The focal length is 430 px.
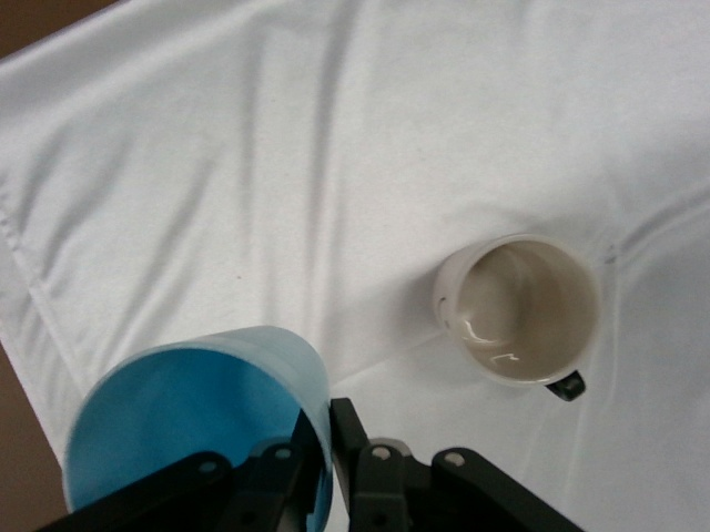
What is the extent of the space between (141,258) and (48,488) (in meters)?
0.208

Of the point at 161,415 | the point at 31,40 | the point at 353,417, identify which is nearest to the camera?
the point at 353,417

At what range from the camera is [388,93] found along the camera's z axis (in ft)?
1.114

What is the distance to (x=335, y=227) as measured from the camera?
13.55 inches

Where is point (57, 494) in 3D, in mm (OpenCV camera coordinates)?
(-251, 187, 356)

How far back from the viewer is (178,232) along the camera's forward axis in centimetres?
34.4

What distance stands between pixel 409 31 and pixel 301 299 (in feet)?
0.754

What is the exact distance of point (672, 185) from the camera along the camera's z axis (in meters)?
0.343

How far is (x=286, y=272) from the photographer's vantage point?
346 millimetres

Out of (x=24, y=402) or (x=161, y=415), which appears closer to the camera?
(x=161, y=415)

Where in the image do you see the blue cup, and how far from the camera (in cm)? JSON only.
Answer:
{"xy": [200, 428], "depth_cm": 19.1}

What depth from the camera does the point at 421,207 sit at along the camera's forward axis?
1.128 ft

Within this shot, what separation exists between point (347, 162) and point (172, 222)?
0.487 feet

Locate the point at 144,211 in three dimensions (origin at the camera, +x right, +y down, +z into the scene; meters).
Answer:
(-0.172, -0.048, 0.344)

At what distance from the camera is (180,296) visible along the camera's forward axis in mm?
347

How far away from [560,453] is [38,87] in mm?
515

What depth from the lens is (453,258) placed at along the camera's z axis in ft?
1.113
